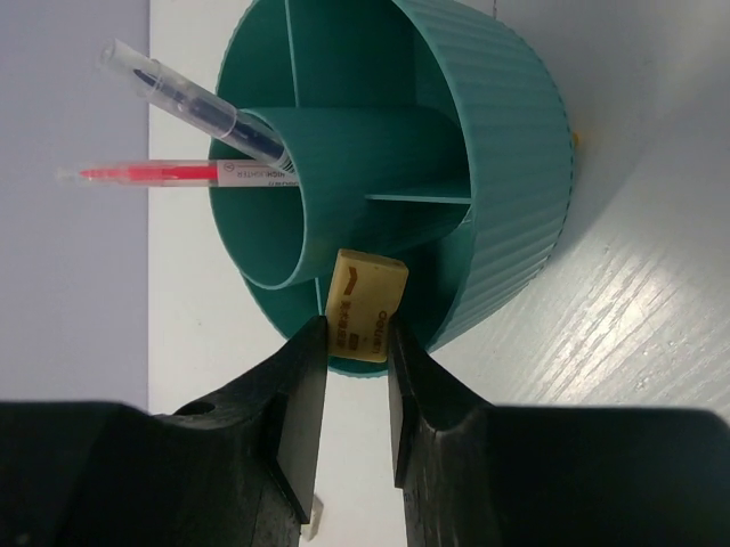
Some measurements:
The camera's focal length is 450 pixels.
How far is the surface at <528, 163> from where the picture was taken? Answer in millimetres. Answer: 138 millimetres
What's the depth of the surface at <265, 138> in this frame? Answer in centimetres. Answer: 13.2 centimetres
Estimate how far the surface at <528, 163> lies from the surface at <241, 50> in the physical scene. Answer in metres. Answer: 0.128 metres
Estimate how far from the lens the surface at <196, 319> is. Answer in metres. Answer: 0.530 metres
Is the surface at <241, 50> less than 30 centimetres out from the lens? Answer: Yep
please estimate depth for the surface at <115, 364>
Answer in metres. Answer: 0.683 metres
